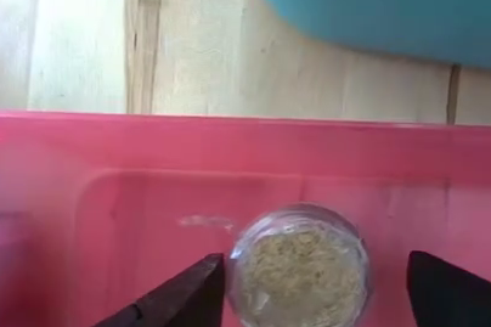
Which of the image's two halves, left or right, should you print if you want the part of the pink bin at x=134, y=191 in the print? left
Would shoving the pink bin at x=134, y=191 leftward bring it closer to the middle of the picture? no
